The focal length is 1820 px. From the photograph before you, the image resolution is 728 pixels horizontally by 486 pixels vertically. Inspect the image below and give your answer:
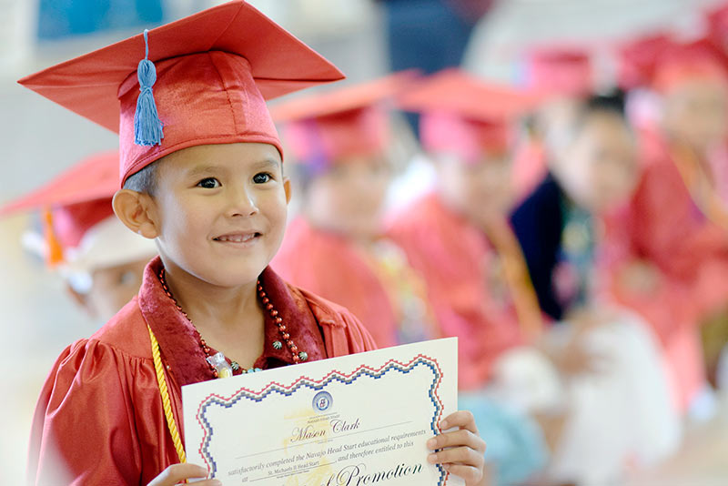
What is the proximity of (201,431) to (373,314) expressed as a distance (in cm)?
262

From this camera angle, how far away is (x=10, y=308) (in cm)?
454

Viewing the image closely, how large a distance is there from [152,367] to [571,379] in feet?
13.5

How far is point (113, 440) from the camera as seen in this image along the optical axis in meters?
2.23

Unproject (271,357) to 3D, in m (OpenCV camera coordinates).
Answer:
(-0.13, 0.15, 2.46)

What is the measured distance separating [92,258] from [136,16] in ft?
8.87

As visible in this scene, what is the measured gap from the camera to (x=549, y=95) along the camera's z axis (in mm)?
6992

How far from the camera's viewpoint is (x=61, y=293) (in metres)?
4.21

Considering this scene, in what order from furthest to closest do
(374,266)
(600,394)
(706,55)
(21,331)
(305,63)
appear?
(706,55) → (600,394) → (374,266) → (21,331) → (305,63)

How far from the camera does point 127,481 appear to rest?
7.50 ft

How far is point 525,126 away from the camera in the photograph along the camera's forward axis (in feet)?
23.7

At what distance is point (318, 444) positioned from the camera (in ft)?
7.38

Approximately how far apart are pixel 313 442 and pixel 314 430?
0.01 meters

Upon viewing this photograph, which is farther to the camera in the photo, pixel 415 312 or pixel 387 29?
pixel 387 29

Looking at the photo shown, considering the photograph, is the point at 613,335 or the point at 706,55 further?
the point at 706,55

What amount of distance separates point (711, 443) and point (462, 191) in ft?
7.76

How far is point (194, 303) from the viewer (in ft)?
8.09

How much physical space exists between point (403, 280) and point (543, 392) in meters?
0.64

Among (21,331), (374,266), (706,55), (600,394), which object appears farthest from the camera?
(706,55)

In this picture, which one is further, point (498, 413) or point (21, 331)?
point (498, 413)

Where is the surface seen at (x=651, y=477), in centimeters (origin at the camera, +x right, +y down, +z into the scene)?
(109, 89, 690)

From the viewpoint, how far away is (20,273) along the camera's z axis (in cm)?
455

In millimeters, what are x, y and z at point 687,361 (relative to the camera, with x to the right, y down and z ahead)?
(1346, 494, 7559)
